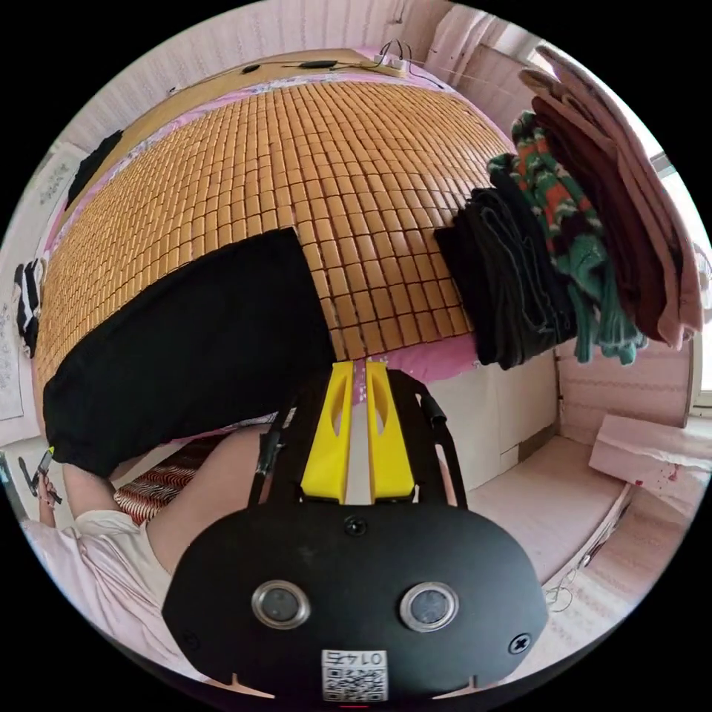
depth from camera for the spot at [432, 351]
Give it in centimeters.
26.6

how far is it the spot at [292, 363] to the spot at [477, 484]
Give it in centimeters.
123.2

Say the depth of the spot at [477, 484]. Give it in centimeters.
95.1

Tell me the distance from the camera to the spot at [512, 477]. Give it in centimeters.
90.1

